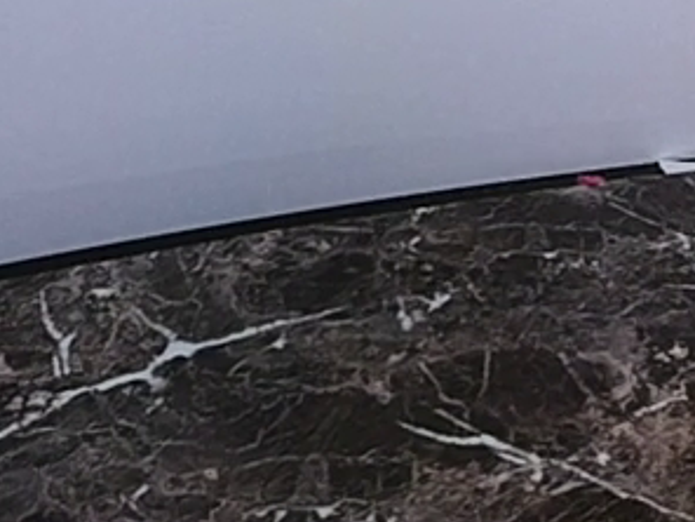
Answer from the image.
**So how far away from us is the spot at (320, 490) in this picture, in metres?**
about 0.393 metres

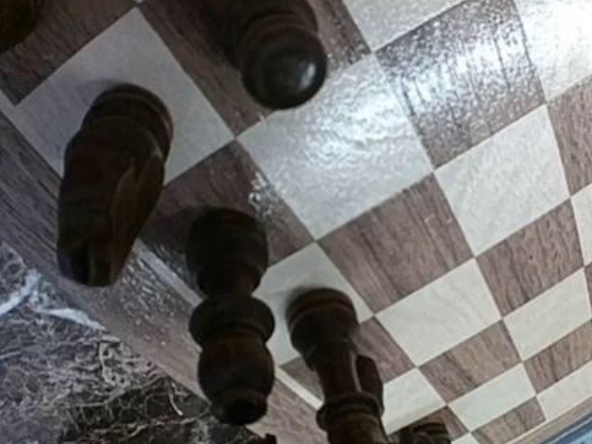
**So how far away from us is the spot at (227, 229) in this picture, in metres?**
about 0.096 metres

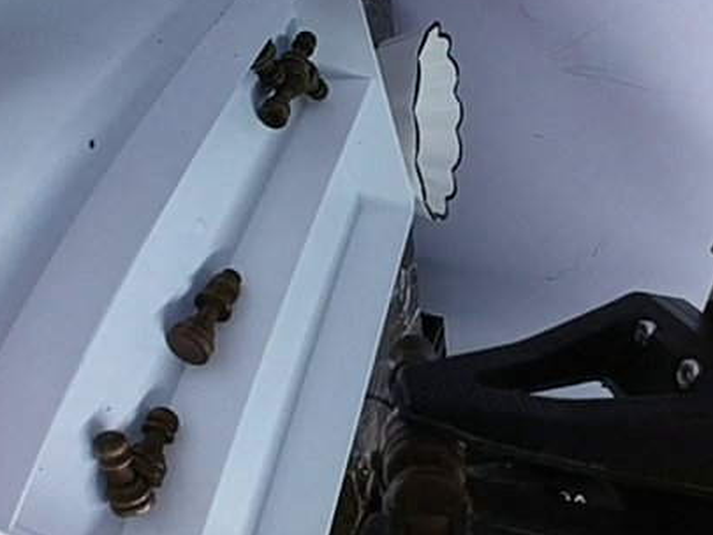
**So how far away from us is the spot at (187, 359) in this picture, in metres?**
about 0.217 metres

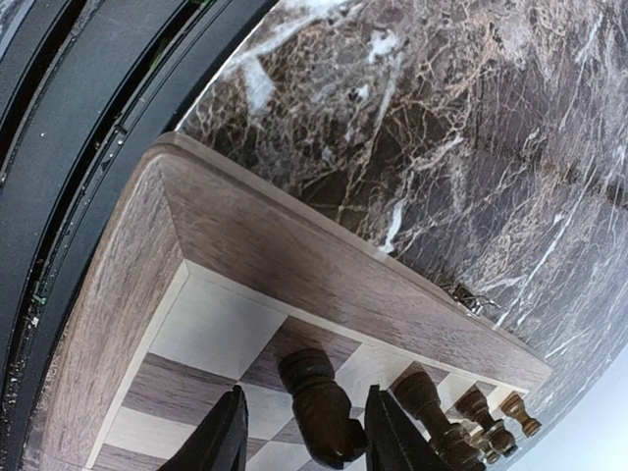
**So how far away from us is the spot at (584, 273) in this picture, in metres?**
about 0.194 metres

